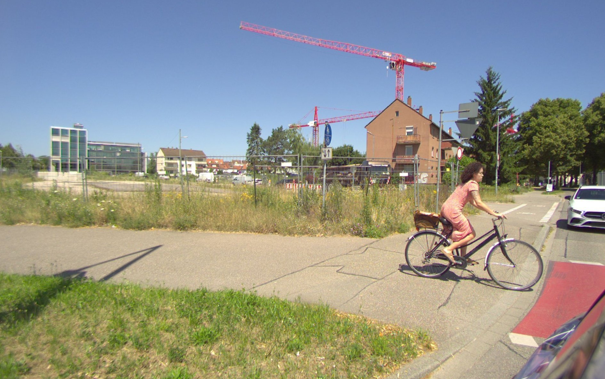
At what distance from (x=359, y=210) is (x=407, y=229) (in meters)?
3.23

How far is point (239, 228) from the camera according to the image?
8079 millimetres

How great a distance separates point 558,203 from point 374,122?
29269 millimetres

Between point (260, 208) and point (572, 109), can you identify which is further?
point (572, 109)

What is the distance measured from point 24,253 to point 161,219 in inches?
117

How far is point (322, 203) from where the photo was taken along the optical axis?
9577 mm

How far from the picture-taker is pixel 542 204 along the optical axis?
882 inches

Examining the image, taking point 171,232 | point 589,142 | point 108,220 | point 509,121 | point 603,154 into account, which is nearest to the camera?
point 171,232

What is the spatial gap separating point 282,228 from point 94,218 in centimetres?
527

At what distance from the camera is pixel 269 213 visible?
27.9 ft

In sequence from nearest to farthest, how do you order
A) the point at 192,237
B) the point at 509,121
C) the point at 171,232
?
the point at 192,237 → the point at 171,232 → the point at 509,121

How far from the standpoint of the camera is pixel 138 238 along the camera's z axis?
23.4 ft

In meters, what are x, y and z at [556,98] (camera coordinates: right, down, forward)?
(50.39, -17.42, 63.46)

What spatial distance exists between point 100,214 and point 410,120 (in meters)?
44.2

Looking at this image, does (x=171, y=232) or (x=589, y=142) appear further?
(x=589, y=142)

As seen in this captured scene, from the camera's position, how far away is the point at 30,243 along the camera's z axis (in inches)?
262

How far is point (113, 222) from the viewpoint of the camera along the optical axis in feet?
26.9

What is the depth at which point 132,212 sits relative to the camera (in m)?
9.41

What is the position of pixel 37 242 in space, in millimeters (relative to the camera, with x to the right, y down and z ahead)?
(-5624, 1086, 6686)

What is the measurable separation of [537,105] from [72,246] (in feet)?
269

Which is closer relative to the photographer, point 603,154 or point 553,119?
point 553,119

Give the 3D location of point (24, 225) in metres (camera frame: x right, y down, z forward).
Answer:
(-7.73, 0.95, 8.74)

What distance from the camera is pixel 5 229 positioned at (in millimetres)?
8001
